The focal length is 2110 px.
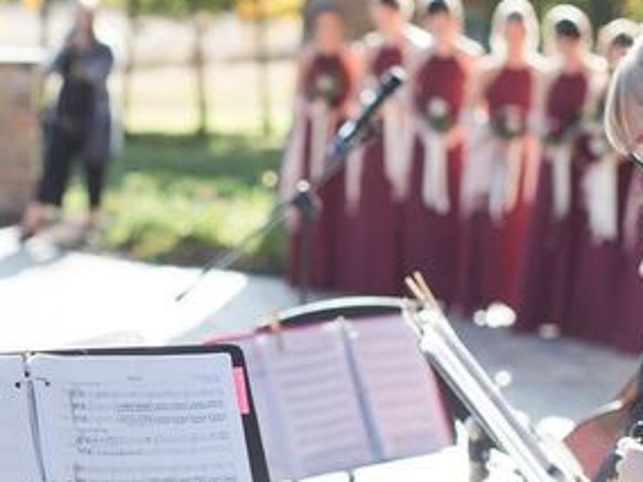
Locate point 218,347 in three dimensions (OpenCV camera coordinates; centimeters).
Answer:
(-16, 17, 334)

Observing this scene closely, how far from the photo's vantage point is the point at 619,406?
16.4ft

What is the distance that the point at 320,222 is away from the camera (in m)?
14.3

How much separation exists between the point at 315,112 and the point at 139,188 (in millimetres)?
6420

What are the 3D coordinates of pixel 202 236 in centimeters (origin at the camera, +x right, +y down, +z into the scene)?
(-92, -4, 1635)

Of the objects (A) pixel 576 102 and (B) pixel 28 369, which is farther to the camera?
(A) pixel 576 102

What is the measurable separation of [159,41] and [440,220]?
102ft

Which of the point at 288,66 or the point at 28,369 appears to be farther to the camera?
the point at 288,66

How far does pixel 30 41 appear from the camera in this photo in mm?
42081

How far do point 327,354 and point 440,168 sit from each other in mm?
8308

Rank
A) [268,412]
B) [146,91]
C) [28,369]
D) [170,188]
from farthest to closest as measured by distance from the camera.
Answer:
[146,91] > [170,188] > [268,412] > [28,369]

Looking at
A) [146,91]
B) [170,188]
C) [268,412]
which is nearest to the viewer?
[268,412]

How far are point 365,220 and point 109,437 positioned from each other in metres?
10.7

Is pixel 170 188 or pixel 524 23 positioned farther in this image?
pixel 170 188

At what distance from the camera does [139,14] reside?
30079mm

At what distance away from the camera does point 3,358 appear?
3.18 meters

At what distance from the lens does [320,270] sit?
47.1 feet

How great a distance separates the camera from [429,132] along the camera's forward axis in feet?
43.2

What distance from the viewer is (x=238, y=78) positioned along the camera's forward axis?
41124 mm

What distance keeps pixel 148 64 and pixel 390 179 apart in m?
28.4

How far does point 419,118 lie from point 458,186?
0.52 metres

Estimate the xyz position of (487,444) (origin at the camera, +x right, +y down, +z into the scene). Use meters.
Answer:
(0.35, 0.43, 4.50)

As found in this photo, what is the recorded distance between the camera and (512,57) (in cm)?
1247
